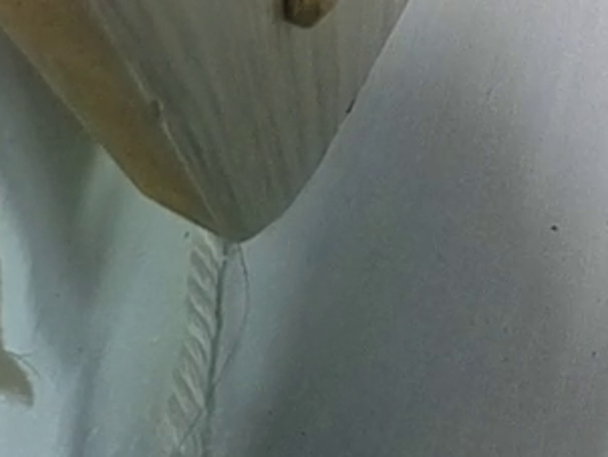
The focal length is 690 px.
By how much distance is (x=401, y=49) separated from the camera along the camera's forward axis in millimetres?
116

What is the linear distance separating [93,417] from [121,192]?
3.8cm

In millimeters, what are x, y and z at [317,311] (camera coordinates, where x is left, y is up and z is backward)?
(-2, -12, -104)

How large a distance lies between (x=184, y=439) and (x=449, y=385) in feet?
0.133

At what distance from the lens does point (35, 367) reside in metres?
0.106

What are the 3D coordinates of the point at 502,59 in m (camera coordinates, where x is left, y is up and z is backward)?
(-0.034, 0.029, -0.114)

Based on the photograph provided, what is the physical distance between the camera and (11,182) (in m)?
0.118

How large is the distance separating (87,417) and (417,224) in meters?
0.060

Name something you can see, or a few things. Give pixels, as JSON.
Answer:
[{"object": "short frayed white cord", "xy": [196, 395]}]

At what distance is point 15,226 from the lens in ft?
0.376

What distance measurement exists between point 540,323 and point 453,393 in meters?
0.017

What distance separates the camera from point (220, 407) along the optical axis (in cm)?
10.1

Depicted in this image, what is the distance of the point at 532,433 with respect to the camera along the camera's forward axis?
0.313 ft

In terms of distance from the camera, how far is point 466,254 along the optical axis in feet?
0.343

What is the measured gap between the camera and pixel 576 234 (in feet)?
0.339
